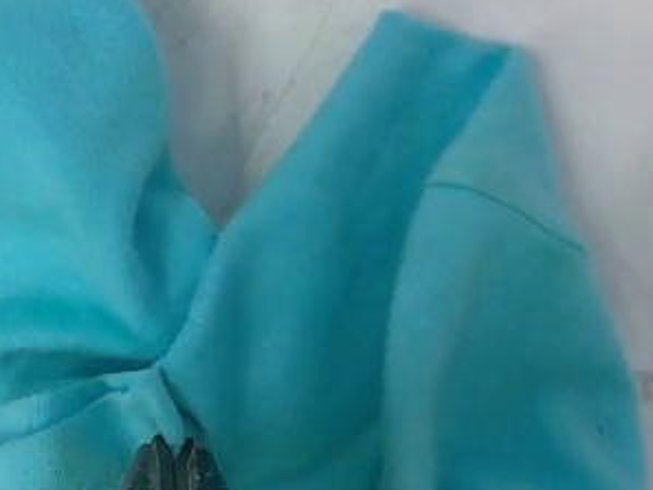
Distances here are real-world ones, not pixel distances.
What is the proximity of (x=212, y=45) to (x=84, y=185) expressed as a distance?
0.045 meters

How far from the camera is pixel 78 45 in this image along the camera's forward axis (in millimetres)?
140

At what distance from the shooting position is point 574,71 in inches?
6.37

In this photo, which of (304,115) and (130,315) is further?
(304,115)

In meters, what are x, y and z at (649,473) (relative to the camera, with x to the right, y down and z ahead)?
(0.059, 0.043, 0.166)

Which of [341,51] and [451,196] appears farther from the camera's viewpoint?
[341,51]

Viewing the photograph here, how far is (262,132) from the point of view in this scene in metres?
0.170

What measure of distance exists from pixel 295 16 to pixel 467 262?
0.058 meters

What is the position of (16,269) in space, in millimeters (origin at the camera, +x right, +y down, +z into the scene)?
(-57, 4, 153)

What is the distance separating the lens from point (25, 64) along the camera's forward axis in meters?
0.138

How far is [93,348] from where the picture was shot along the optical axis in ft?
0.499

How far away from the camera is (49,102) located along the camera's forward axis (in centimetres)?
13.8

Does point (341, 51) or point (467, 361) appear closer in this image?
point (467, 361)

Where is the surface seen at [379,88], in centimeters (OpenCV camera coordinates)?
(0.9, -2.7, 15.7)

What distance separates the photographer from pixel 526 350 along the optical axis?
0.148 meters

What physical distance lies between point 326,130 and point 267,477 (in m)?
0.062

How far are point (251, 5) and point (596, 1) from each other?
2.37 inches

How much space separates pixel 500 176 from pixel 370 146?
0.075 feet

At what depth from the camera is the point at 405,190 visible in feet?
0.517

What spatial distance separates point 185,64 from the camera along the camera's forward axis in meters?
0.170

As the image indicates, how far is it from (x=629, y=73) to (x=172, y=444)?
101 millimetres
